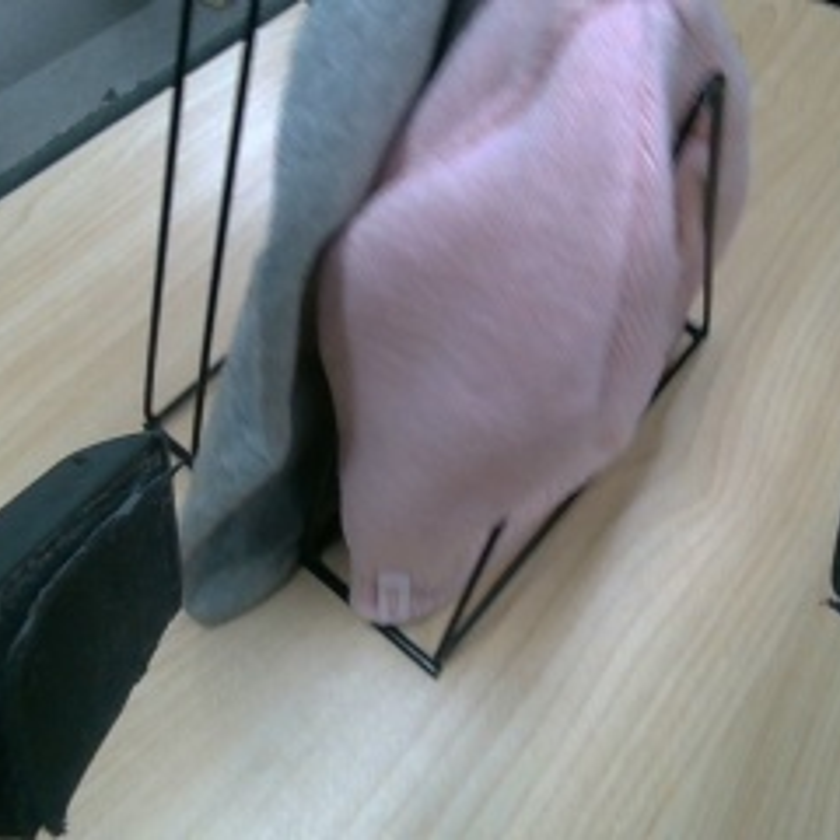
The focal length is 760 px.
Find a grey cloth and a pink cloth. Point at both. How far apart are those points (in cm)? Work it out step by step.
Grey cloth: pixel (369, 40), depth ≈ 15.1 cm
Pink cloth: pixel (512, 264), depth ≈ 14.7 cm
Difference in the image plane ≈ 5.3 cm
Depth difference = 15.1 − 14.7 = 0.4 cm
Distance = √(difference in the image plane² + depth difference²) = √(5.3² + 0.4²) = 5.3 cm
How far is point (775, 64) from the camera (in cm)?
44.0
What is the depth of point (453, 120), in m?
0.159
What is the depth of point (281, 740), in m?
0.255
